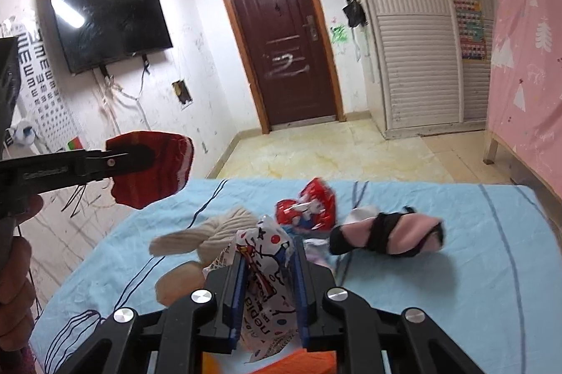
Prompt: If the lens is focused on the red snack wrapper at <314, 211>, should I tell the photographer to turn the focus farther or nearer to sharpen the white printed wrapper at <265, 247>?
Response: Nearer.

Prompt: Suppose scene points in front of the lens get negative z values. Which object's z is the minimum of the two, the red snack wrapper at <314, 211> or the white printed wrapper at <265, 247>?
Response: The red snack wrapper.

